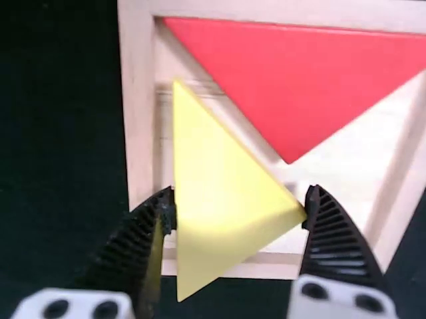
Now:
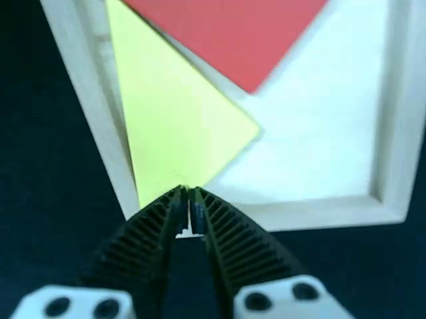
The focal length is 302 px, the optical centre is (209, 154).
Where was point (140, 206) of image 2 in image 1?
hidden
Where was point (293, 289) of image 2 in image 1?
on the gripper
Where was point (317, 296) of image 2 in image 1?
on the gripper
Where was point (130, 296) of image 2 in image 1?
on the gripper
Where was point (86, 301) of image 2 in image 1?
on the gripper
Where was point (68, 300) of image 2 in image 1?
on the gripper
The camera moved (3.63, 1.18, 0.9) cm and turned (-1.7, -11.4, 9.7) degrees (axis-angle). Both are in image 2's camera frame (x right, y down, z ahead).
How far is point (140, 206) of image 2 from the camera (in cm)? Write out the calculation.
Match in image 1: hidden, so can't triangulate
Depth: about 14.5 cm
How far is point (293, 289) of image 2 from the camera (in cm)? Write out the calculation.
Match in image 1: it moves with the camera, so can't triangulate
Depth: about 7.8 cm
